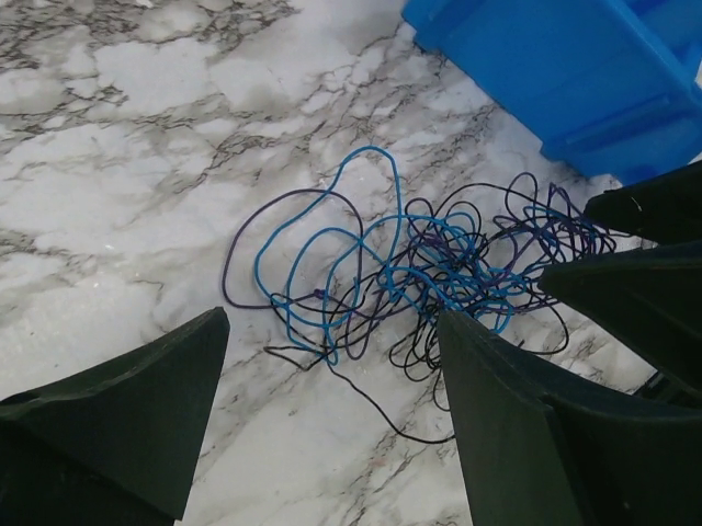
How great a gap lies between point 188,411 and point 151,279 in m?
0.139

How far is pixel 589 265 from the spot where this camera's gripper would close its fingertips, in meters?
0.120

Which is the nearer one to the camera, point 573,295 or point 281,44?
point 573,295

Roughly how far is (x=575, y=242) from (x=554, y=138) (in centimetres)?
8.5

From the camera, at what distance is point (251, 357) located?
0.247 meters

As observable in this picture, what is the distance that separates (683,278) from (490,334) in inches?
4.08

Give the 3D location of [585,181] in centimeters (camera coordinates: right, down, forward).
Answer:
(19.9, -7.5, 36.7)

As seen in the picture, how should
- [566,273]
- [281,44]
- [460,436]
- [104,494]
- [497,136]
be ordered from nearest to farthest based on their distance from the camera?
[104,494]
[460,436]
[566,273]
[281,44]
[497,136]

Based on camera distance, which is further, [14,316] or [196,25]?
[196,25]

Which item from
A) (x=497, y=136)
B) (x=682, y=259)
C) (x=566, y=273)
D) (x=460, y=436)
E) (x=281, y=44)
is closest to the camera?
(x=460, y=436)

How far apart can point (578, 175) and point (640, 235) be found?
0.135 m

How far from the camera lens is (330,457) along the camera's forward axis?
0.858 feet

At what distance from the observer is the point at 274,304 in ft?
0.834

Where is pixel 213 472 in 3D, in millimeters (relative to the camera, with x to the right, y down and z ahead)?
(-77, 113, 235)

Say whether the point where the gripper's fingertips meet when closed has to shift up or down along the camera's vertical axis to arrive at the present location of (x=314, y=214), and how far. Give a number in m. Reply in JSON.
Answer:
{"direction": "up", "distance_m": 0.053}

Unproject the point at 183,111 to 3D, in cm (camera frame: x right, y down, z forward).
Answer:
(-9.7, -8.9, 24.2)

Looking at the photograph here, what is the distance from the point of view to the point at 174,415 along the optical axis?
103mm

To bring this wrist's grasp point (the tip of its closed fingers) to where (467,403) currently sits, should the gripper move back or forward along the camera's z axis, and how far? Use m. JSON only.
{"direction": "back", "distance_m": 0.033}

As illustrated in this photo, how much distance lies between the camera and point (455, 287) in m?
0.298

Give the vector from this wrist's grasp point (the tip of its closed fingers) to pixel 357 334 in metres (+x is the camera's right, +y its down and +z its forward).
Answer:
(0.008, 0.024, 0.125)

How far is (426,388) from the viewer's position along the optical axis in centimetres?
29.1

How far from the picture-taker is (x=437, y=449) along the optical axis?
291 millimetres

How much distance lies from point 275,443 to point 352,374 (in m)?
0.061

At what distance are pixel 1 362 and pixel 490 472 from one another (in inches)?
8.83

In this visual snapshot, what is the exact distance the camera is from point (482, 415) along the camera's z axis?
104 millimetres

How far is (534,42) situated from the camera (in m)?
0.267

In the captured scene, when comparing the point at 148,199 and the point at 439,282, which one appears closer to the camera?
the point at 148,199
